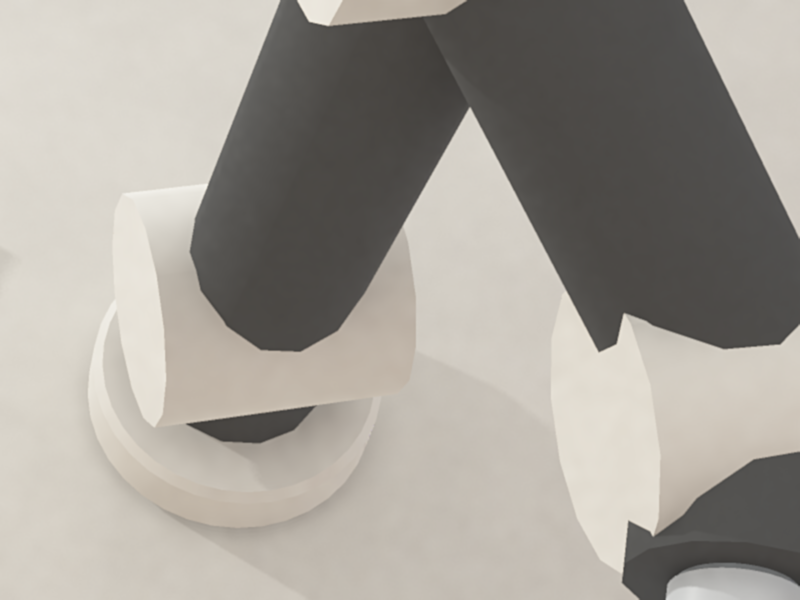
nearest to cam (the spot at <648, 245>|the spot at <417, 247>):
spot at <648, 245>
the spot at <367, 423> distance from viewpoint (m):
1.37
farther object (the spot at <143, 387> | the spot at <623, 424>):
spot at <143, 387>
